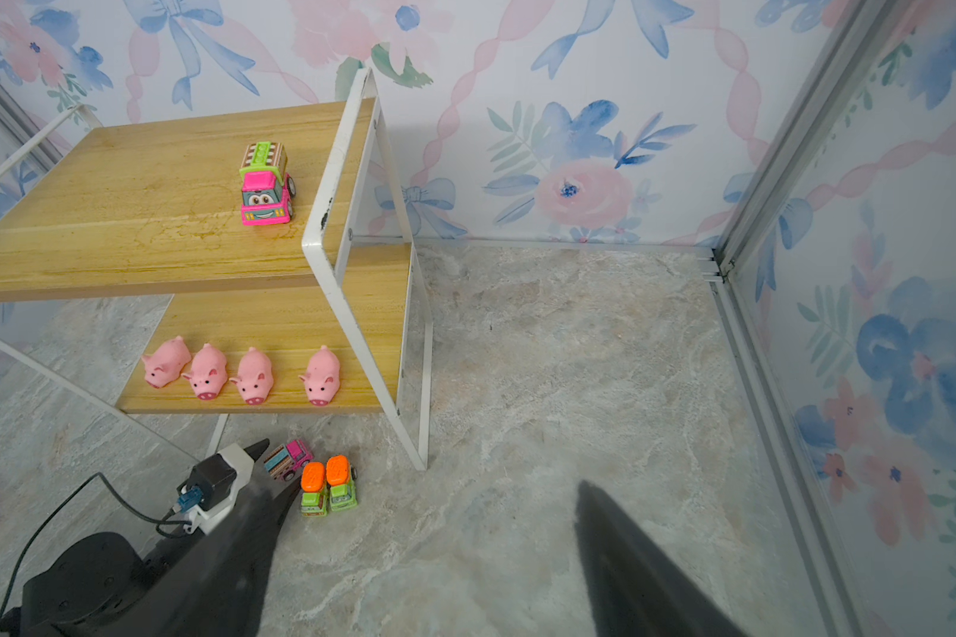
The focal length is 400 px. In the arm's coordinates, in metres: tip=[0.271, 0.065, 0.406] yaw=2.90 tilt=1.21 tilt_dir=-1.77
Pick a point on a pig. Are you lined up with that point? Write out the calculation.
Pig: pixel (165, 363)
Going straight down, the gripper lands at: (472, 630)
Offset right in the image: about -0.283 m
Offset up in the image: about 0.190 m
Image right, in the arm's axes = (cos(yaw), sin(yaw)) = (cos(2.90), sin(2.90)) = (-0.971, 0.239)
Image up, in the arm's axes = (-sin(yaw), cos(yaw)) = (-0.239, -0.971)
Move = offset right * image right + offset up * image up = -0.283 * (-0.971, 0.239) + 0.190 * (-0.239, -0.971) = (0.229, -0.252) m
New position = tip + move = (0.271, 0.065) + (0.229, -0.252) = (0.500, -0.187) m
Length of the move = sqrt(0.229^2 + (-0.252)^2) = 0.341 m
Lined up (within 0.02 m)? 0.341 >= 0.02, so no
